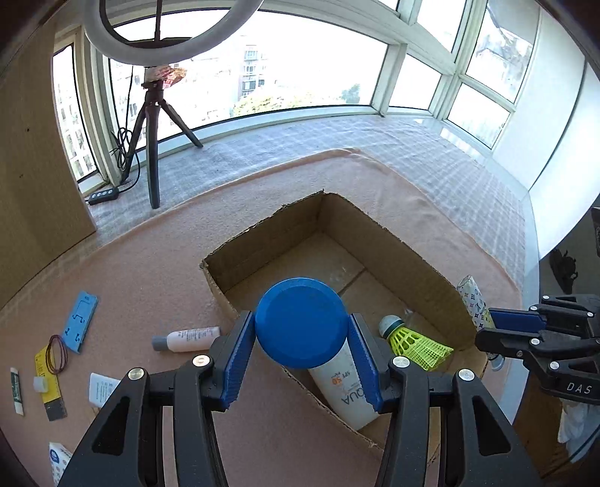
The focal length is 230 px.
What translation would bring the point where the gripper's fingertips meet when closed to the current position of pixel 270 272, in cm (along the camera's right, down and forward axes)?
(-3.4, -1.5, 12.3)

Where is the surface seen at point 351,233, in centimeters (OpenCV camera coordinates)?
(6.0, -2.5, 27.0)

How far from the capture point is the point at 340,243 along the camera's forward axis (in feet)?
0.944

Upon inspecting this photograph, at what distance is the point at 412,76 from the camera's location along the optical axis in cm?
76.9

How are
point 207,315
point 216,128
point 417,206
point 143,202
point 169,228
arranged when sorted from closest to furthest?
1. point 207,315
2. point 169,228
3. point 143,202
4. point 417,206
5. point 216,128

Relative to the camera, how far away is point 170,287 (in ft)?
0.748

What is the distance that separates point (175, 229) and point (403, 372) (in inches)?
11.86

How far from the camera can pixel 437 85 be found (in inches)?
37.08

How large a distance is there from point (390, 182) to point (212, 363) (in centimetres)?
44.2

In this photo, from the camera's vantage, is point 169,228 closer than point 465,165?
Yes

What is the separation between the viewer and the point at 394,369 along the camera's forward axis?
0.071m

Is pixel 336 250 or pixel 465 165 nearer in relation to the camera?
pixel 336 250

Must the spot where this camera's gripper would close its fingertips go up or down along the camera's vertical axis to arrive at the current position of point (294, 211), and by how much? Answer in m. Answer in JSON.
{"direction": "up", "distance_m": 0.082}

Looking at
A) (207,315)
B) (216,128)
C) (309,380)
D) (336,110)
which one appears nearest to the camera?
(309,380)

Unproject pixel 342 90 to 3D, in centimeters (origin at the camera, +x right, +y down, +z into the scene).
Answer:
(13.8, -55.2, 62.2)

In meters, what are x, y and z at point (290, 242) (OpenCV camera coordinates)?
(-0.013, -0.015, 0.271)

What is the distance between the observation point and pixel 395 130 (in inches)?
26.41

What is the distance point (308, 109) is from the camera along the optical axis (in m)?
0.589

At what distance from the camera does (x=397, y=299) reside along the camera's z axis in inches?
10.13

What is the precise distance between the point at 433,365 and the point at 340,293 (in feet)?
0.423

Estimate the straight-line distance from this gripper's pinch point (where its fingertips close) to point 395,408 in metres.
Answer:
0.079

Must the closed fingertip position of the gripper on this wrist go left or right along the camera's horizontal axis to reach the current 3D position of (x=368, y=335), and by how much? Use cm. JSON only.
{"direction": "right", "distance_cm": 3.1}

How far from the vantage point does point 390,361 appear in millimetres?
76

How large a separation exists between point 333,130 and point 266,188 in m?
0.337

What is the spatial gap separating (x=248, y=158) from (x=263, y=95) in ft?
0.767

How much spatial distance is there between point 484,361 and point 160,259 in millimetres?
380
